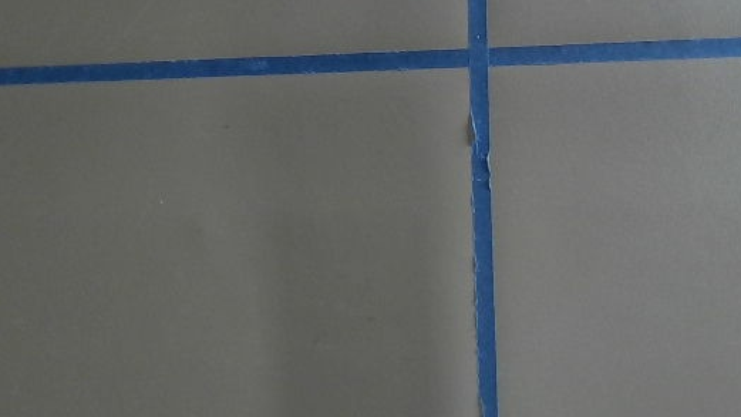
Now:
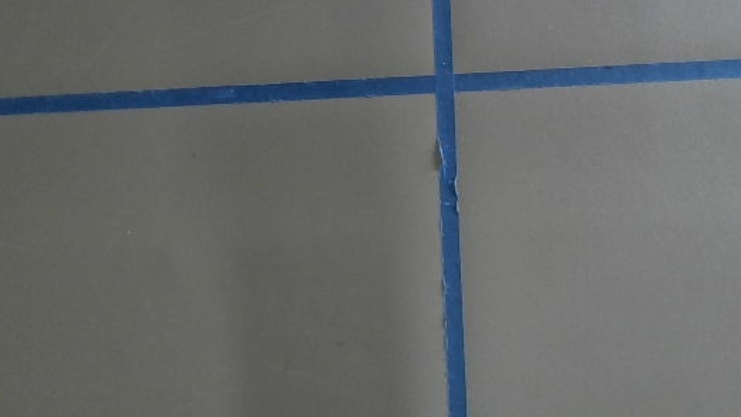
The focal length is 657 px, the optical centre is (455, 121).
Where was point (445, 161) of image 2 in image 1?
[478, 137]
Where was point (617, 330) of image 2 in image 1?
[652, 313]
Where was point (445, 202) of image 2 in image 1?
[478, 179]
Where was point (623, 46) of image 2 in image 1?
[664, 20]
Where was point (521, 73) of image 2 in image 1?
[557, 47]
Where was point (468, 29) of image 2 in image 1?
[504, 1]
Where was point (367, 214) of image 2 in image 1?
[398, 188]
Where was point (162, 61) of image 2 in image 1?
[196, 32]
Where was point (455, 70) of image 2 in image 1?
[490, 44]
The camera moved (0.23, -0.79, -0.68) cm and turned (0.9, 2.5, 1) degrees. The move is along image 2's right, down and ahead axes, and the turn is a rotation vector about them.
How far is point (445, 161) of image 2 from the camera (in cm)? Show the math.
Same point in image 1: (478, 137)
Lens distortion: small
Without the rotation = (478, 137) rotated by (-0.9, -2.5, -1) degrees = (450, 147)
Shift in y = 147 − 161 = -14 px
Pixels from centre = 147 − 121 = 26 px
Depth = (focal length × move down − pixels from centre × move ahead) / shift = (657 × (-0.79) − 26 × (-0.68)) / (-14) = (-519.03 − (-17.68)) / (-14) = -501.35 / (-14) = 35.8 cm
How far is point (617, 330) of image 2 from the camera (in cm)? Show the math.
Same point in image 1: (652, 313)
Lens distortion: small
Without the rotation = (652, 313) rotated by (-0.9, -2.5, -1) degrees = (625, 319)
Shift in y = 319 − 330 = -11 px
Pixels from centre = 319 − 121 = 198 px
Depth = (focal length × move down − pixels from centre × move ahead) / shift = (657 × (-0.79) − 198 × (-0.68)) / (-11) = (-519.03 − (-134.64)) / (-11) = -384.39 / (-11) = 34.9 cm
